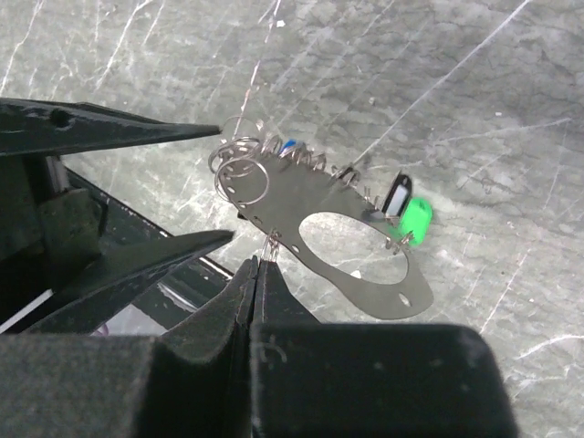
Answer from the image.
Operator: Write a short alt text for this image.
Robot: Gripper beside a flat metal plate with rings
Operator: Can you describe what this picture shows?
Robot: A dark gripper is positioned over a grey marble-patterned surface, next to a flat grey metal plate with a large oval hole, small rings along its edges, and a bright green tag and a black item beside it.
Operator: depth from camera for pixel column 494, row 276
Tell me briefly.
Robot: Close to 33.6 cm.
Operator: i need the depth for pixel column 504, row 70
Tell me briefly.
Robot: 30.2 cm.
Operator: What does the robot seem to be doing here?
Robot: It seems to be reaching for the metal plate or the rings attached to it.
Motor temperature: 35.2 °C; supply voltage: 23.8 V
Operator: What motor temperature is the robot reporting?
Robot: The motor temperature is 35.2 °C.
Operator: In this image, is pixel column 193, row 199 over 75 cm away from the camera? Return a boolean.
Robot: False
Operator: What is the depth value of the counter at column 523, row 92? Tell me briefly.
Robot: Somewhere near 30.1 cm.
